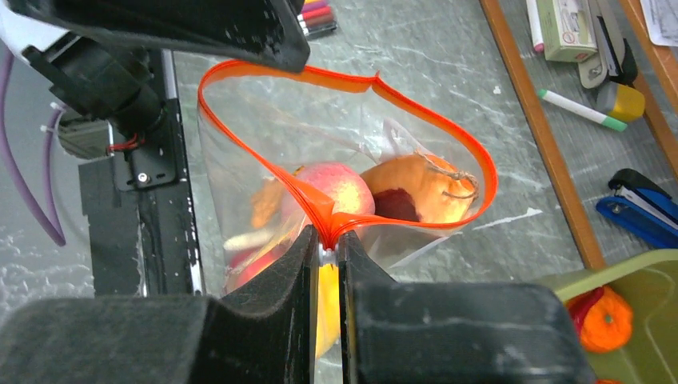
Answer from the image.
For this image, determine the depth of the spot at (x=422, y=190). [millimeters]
226mm.
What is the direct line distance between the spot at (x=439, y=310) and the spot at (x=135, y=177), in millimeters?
465mm.
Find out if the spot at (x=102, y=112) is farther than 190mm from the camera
Yep.
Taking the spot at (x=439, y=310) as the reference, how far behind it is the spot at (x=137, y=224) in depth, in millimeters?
374mm.
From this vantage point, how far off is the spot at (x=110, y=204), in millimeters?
410mm.
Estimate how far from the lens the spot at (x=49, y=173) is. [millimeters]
415mm.
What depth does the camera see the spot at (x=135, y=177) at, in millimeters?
415mm.
